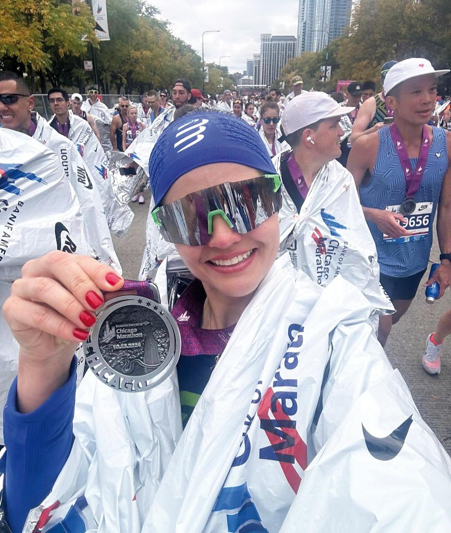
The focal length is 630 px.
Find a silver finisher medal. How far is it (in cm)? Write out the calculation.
Position in the image: (133, 344)
Opposite edges: (112, 387), (154, 301)
Size in the image = sqrt((154 - 112)^2 + (387 - 301)^2) = 96 px
True size ≈ 8.6 cm
Distance from the camera = focal length * true size / size in the image = 630 * 8.6 / 96 = 56.4 cm
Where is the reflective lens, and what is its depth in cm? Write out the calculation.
Position in the image: (221, 203)
Opposite edges: (159, 227), (279, 192)
Size in the image = sqrt((279 - 159)^2 + (227 - 192)^2) = 125 px
True size ≈ 12.2 cm
Distance from the camera = focal length * true size / size in the image = 630 * 12.2 / 125 = 61.5 cm
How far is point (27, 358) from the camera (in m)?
0.565
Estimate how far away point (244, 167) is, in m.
0.615
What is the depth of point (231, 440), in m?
0.557
